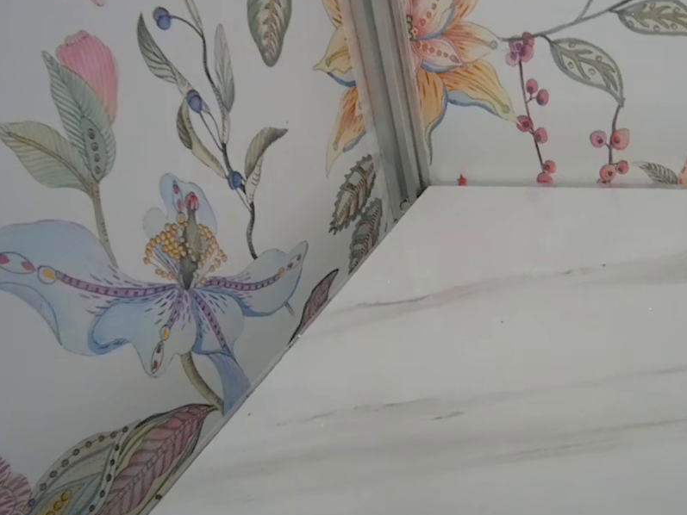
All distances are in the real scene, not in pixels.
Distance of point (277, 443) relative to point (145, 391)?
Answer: 0.102m
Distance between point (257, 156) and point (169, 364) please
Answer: 0.152m
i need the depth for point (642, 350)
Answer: 0.298m
